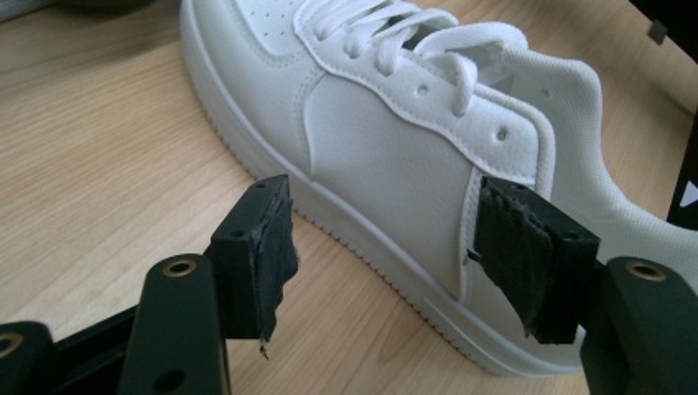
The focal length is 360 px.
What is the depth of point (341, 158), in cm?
14.7
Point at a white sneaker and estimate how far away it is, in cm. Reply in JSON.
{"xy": [384, 102], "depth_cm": 13.3}
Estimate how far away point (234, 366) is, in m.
0.147
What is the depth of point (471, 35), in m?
0.138
